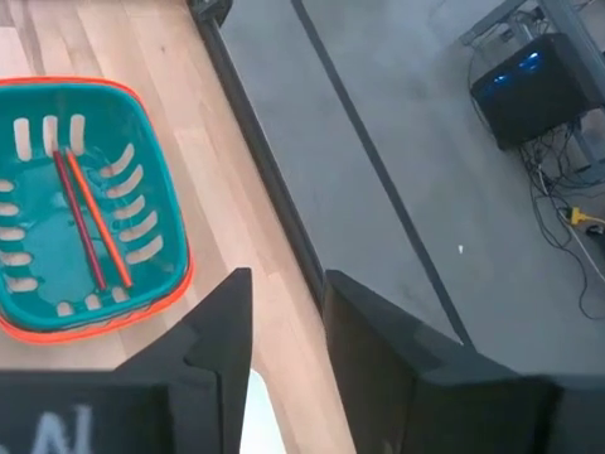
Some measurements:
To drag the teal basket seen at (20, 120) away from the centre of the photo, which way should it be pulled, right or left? Left.
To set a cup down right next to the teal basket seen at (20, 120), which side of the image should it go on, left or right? Left.
